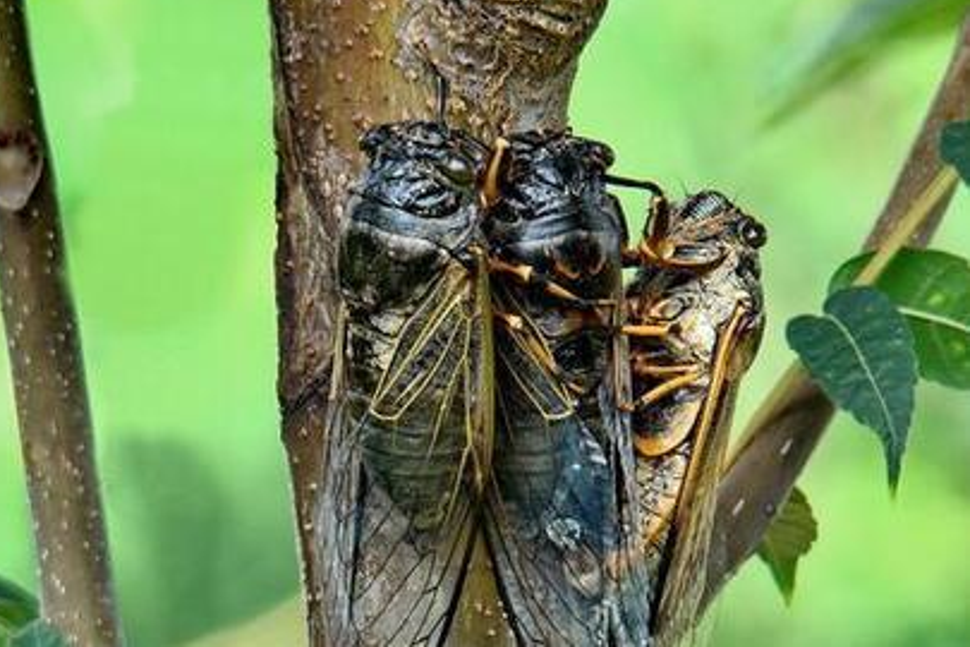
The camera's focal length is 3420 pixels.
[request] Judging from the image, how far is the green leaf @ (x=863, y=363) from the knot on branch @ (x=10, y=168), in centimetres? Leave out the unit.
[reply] 11.6
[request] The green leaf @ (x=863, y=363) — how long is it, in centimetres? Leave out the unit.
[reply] 2.7
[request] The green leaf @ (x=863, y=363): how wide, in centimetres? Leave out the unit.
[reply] 1.4
